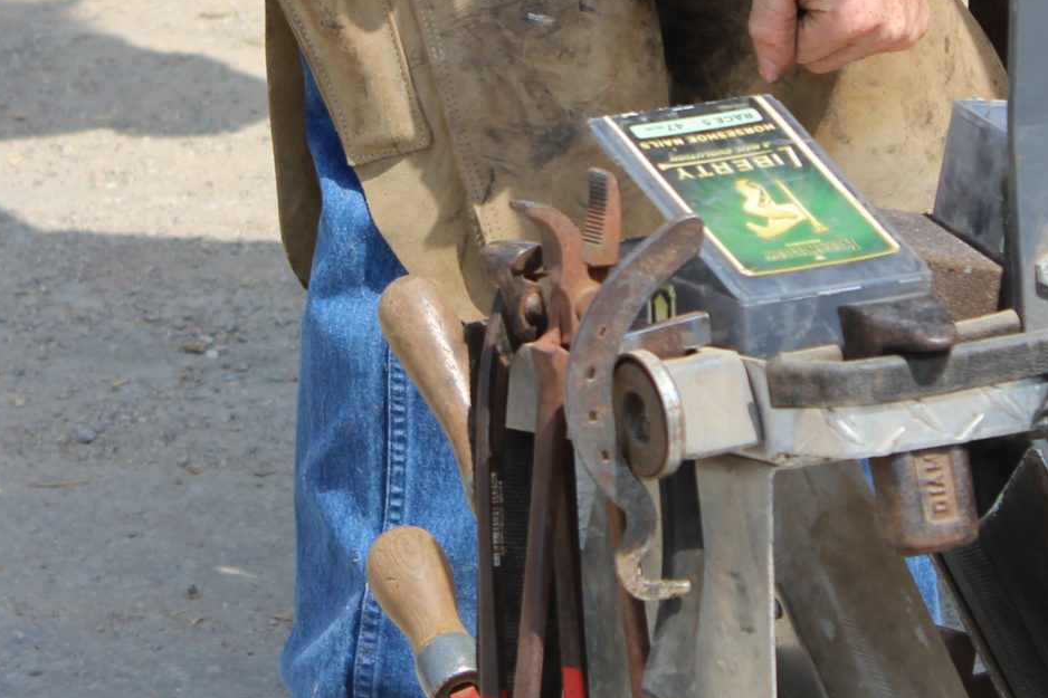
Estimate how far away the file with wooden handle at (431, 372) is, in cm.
269.7
